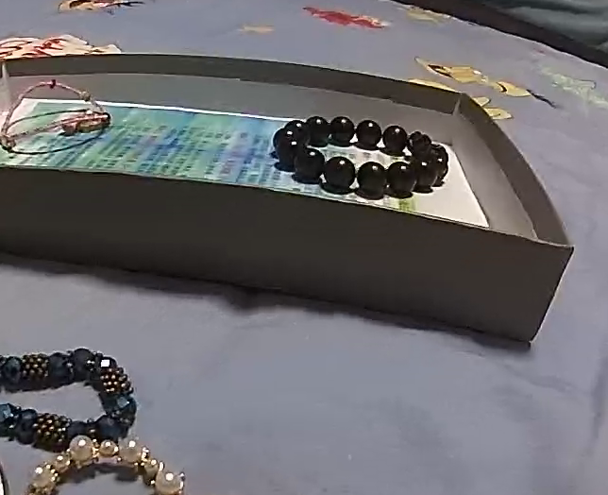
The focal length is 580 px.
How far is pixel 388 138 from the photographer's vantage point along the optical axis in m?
0.320

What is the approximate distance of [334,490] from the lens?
0.126 metres

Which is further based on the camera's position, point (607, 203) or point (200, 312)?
point (607, 203)

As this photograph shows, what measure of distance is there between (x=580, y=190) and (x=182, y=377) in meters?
0.296

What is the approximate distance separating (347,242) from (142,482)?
0.091 m

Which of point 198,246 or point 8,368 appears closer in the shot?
point 8,368

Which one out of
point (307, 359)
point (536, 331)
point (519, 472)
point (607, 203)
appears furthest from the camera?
point (607, 203)

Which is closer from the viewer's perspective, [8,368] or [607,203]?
[8,368]

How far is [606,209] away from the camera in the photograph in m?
0.327

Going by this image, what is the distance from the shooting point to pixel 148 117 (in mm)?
331

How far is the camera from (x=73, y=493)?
0.116 m

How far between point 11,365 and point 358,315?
0.341 ft

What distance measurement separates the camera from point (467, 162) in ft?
1.019

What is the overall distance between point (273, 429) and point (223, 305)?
0.166 ft

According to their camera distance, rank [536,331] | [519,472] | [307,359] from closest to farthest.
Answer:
[519,472]
[307,359]
[536,331]

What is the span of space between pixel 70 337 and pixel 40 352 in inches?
0.40

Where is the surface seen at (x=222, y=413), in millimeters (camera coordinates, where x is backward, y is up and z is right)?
(-140, -41, -20)

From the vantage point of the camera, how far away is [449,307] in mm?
182

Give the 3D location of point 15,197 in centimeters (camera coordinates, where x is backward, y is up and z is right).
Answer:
(-17.4, 1.9, -9.2)

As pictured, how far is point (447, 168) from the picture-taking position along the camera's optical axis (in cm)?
29.1

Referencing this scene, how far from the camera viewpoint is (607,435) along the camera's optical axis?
149 millimetres

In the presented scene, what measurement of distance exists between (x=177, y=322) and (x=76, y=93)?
0.240 metres

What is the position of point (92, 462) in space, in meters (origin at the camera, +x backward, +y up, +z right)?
(-0.123, -0.050, -0.049)
